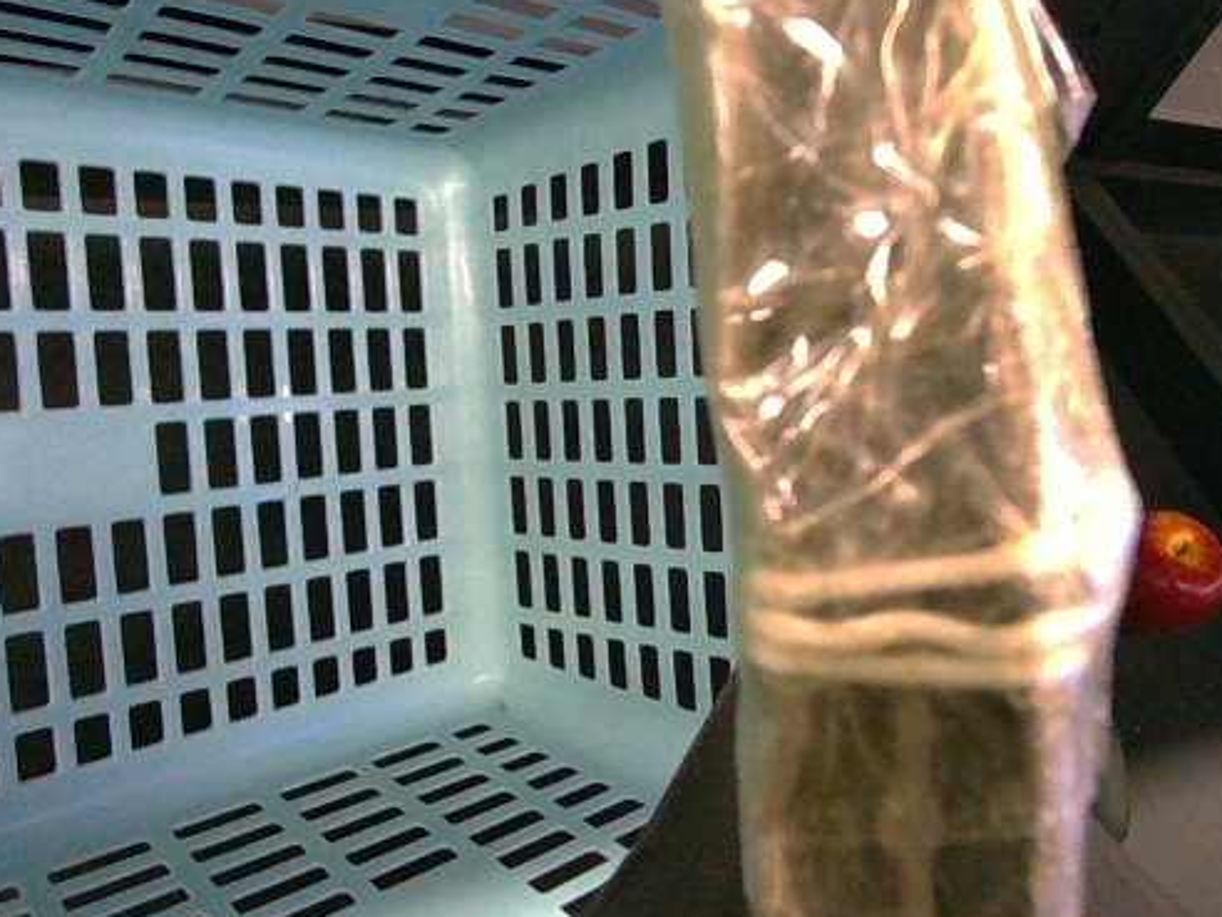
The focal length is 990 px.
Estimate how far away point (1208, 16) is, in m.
0.919
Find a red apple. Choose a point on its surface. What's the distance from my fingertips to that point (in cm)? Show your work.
Where the fingertips would meet: pixel (842, 618), depth ≈ 10.2 cm
Red apple: pixel (1181, 560), depth ≈ 65.5 cm
Forward = object depth − fingertip depth = 65.5 − 10.2 = 55.3 cm
Right of the fingertips ≈ 28.1 cm
Down from the fingertips ≈ 6.3 cm
Distance = √(forward² + right² + down²) = √(55.3² + 28.1² + 6.3²) = 62.3 cm
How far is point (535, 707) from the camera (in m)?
0.332
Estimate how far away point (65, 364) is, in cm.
26.0
